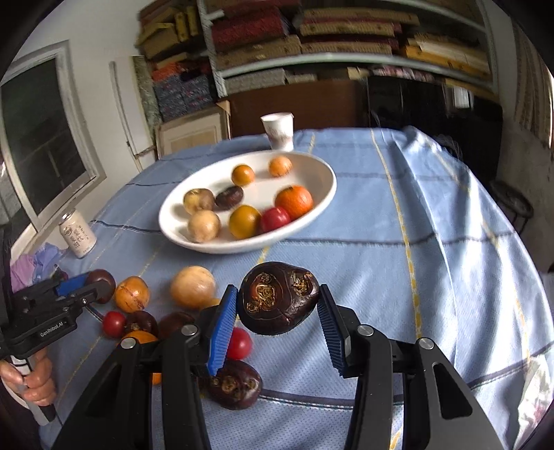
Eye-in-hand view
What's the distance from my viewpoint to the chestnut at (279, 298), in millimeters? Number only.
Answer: 110
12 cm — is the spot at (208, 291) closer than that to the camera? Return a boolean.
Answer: false
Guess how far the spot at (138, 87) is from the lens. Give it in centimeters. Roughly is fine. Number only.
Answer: 106
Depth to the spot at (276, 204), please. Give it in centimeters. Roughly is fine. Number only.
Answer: 24
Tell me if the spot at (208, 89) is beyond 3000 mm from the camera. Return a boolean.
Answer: false
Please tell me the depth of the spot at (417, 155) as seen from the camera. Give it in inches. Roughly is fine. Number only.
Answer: 14
